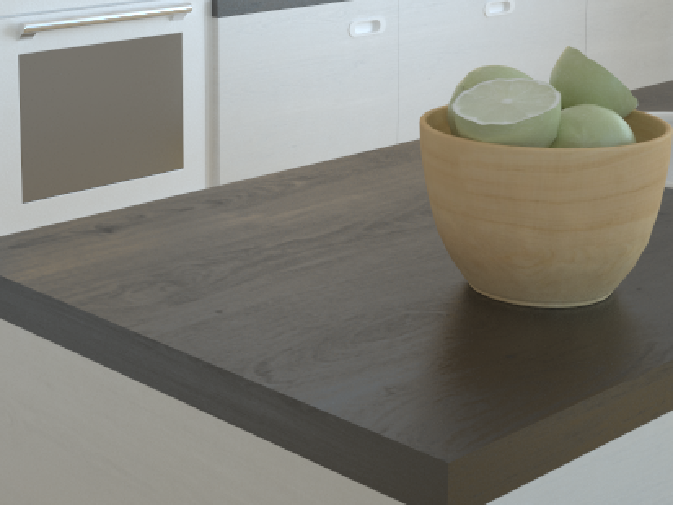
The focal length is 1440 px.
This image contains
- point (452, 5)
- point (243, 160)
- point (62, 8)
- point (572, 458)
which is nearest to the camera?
point (572, 458)

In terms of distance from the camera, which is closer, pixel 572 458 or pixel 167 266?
pixel 572 458

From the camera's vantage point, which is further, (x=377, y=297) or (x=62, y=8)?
(x=62, y=8)

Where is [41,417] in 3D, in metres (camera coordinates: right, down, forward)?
(-0.25, 0.14, 1.26)

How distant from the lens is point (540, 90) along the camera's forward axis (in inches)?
46.5

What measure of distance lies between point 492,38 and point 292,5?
0.76 meters

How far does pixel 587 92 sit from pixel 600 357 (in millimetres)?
243

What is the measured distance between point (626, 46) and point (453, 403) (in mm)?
3449

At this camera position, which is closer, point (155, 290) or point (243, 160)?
point (155, 290)

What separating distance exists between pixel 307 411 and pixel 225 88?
2.23 m

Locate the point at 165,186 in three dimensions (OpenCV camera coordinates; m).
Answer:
(-0.37, -0.14, 3.14)

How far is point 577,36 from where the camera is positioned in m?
4.12

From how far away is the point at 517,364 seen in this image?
1095mm

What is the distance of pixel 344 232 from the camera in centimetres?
141

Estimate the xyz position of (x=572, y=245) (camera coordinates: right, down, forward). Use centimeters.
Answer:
(18, -1, 117)

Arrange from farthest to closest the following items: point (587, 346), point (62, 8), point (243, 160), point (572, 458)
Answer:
point (243, 160), point (62, 8), point (587, 346), point (572, 458)

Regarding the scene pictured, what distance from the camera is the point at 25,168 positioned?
2857mm

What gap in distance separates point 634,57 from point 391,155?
2800 mm

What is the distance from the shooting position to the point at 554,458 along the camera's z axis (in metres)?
1.02

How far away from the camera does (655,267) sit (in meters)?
1.32

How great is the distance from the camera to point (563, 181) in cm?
114

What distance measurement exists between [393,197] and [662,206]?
27 centimetres

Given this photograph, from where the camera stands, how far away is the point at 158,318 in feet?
3.83
